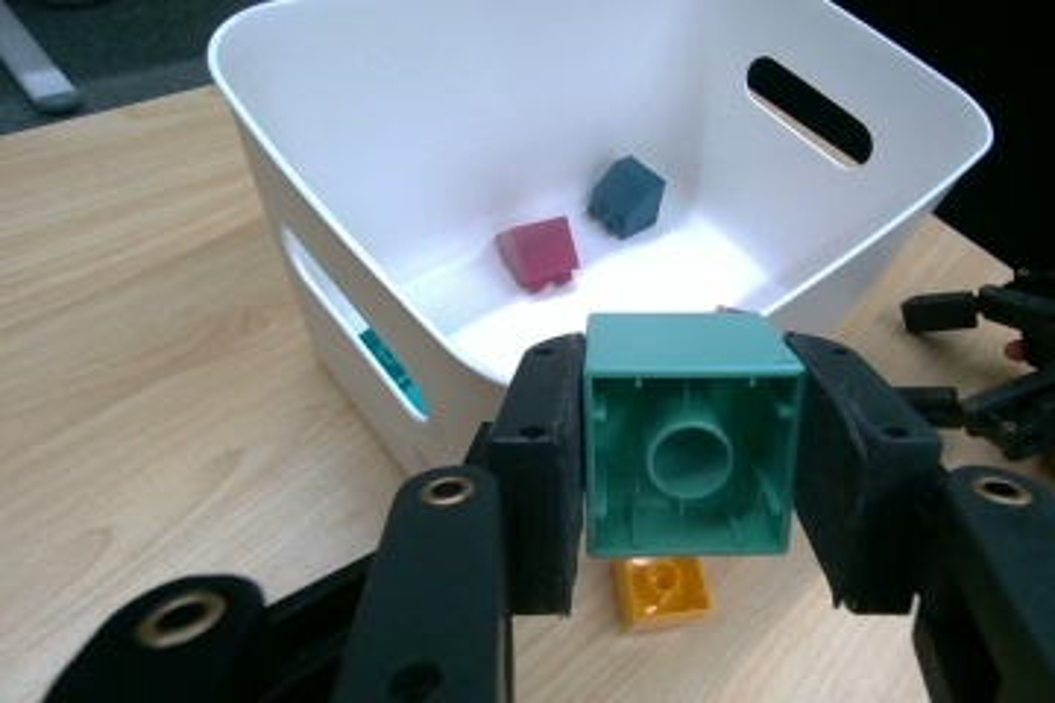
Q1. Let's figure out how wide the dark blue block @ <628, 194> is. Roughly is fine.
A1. roughly 4cm

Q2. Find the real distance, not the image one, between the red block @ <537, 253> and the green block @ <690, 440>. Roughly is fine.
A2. Around 24cm, point to point.

